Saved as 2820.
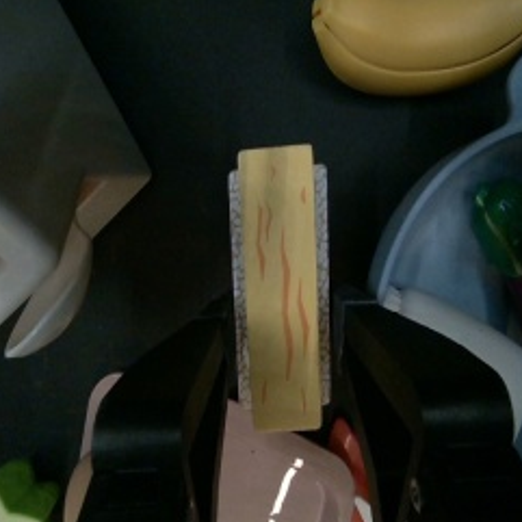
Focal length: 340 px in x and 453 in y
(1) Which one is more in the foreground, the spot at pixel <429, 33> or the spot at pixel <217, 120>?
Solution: The spot at pixel <429, 33>
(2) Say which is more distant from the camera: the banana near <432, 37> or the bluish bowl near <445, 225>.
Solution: The bluish bowl
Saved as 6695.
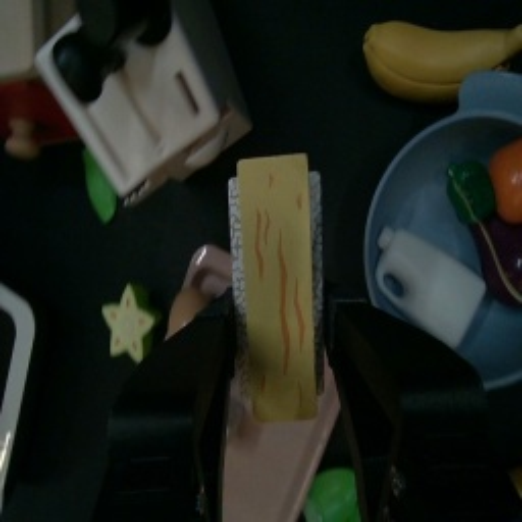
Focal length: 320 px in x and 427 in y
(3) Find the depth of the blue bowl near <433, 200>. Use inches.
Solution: 8.9in
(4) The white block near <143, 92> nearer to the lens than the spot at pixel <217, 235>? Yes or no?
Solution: Yes
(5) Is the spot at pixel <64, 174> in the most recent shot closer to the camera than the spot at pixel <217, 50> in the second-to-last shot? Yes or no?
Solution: No
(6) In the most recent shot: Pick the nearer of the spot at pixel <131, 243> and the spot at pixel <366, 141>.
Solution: The spot at pixel <366, 141>
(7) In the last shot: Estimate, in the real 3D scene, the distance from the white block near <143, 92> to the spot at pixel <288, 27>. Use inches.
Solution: 5.6in
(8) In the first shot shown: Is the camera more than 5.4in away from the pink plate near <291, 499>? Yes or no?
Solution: Yes
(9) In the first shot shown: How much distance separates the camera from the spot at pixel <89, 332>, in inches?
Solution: 7.3in
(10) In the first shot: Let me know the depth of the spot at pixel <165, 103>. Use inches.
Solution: 6.7in
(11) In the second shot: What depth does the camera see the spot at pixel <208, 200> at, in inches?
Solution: 10.8in
